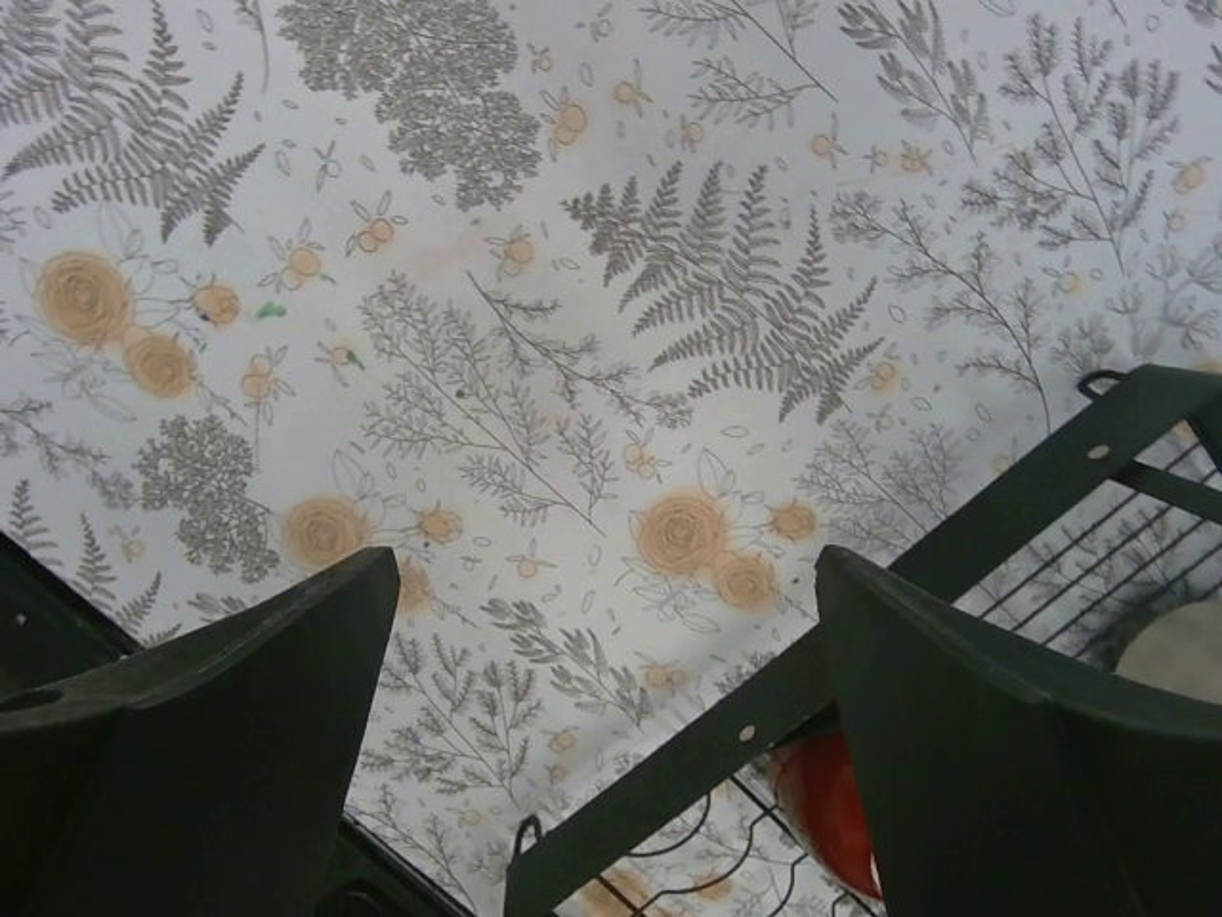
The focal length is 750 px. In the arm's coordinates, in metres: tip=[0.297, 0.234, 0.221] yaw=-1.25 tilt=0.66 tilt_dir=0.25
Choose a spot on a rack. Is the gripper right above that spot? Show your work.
Rack: pixel (1093, 539)
Spot straight below the gripper: (587, 412)
Gap right in the image ≈ 0.255 m
Gap up in the image ≈ -0.067 m
Image right, in the arm's axes = (cos(yaw), sin(yaw)) = (cos(-1.25), sin(-1.25)) = (0.315, -0.949)
Image up, in the arm's axes = (-sin(yaw), cos(yaw)) = (0.949, 0.315)
Move = gap right × image right + gap up × image up = 0.255 × (0.315, -0.949) + (-0.067) × (0.949, 0.315) = (0.017, -0.263) m
Goal = tip + move = (0.297, 0.234) + (0.017, -0.263) = (0.314, -0.029) m
Distance to move = √(0.017² + (-0.263)²) = 0.264 m
Lined up (within 0.02 m)? 0.264 ≥ 0.02, so no
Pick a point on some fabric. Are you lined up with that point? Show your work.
Fabric: pixel (600, 306)
Spot straight below the gripper: (587, 412)
Gap right in the image ≈ 0.006 m
Gap up in the image ≈ 0.047 m
Image right, in the arm's axes = (cos(yaw), sin(yaw)) = (cos(-1.25), sin(-1.25)) = (0.315, -0.949)
Image up, in the arm's axes = (-sin(yaw), cos(yaw)) = (0.949, 0.315)
Move = gap right × image right + gap up × image up = 0.006 × (0.315, -0.949) + 0.047 × (0.949, 0.315) = (0.046, 0.009) m
Goal = tip + move = (0.297, 0.234) + (0.046, 0.009) = (0.343, 0.243) m
Distance to move = √(0.046² + 0.009²) = 0.047 m
Lined up (within 0.02 m)? 0.047 ≥ 0.02, so no
